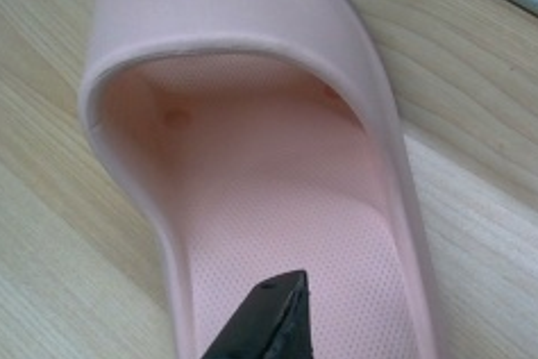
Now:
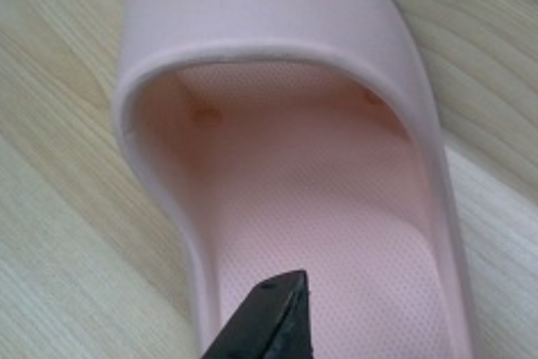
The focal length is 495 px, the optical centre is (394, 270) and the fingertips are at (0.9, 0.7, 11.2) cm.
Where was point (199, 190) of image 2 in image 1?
[170, 185]
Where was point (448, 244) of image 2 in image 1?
[405, 223]
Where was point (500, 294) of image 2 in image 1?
[462, 270]
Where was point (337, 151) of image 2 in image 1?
[301, 144]
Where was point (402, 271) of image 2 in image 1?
[364, 251]
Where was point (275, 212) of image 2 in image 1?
[244, 204]
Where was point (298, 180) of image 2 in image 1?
[265, 173]
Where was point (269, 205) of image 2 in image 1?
[238, 198]
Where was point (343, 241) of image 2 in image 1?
[309, 227]
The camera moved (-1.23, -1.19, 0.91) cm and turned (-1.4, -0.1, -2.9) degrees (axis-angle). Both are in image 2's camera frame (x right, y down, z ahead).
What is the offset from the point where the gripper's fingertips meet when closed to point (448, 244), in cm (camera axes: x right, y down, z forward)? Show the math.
In image 1: (405, 223)
Lens distortion: small
Corrected for the turn = (405, 223) rotated by (1.4, 0.1, 2.9) degrees = (409, 211)
Parallax in x = 409 - 448 = -39 px
Pixels from centre = 409 - 394 = 15 px
Depth = (focal length × move right - pixels from centre × move ahead) / parallax = (495 × (-1.23) - 15 × 0.91) / (-39) = (-608.85 - 13.65) / (-39) = -622.5 / (-39) = 16.0 cm
Right of the camera = (x - centre x) × depth / focal length = (448 - 394) × 16.0 / 495 = 1.7 cm
Down from the camera = (y - centre y) × depth / focal length = (244 - 270) × 16.0 / 495 = -0.8 cm
Offset = (right, down, depth) - fingertips = (1.7, -0.8, 16.0) - (0.9, 0.7, 11.2) = (0.8, -1.5, 4.8) cm
If I closed now, would that point be between the fingertips? no
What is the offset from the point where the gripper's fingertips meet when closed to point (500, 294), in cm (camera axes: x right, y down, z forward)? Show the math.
In image 1: (462, 270)
Lens distortion: small
Corrected for the turn = (462, 270) rotated by (1.4, 0.1, 2.9) degrees = (463, 261)
Parallax in x = 463 - 500 = -37 px
Pixels from centre = 463 - 394 = 69 px
Depth = (focal length × move right - pixels from centre × move ahead) / parallax = (495 × (-1.23) - 69 × 0.91) / (-37) = (-608.85 - 62.79) / (-37) = -671.64 / (-37) = 18.2 cm
Right of the camera = (x - centre x) × depth / focal length = (500 - 394) × 18.2 / 495 = 3.9 cm
Down from the camera = (y - centre y) × depth / focal length = (294 - 270) × 18.2 / 495 = 0.9 cm
Offset = (right, down, depth) - fingertips = (3.9, 0.9, 18.2) - (0.9, 0.7, 11.2) = (3.0, 0.2, 7.0) cm
If I closed now, would that point be between the fingertips? no
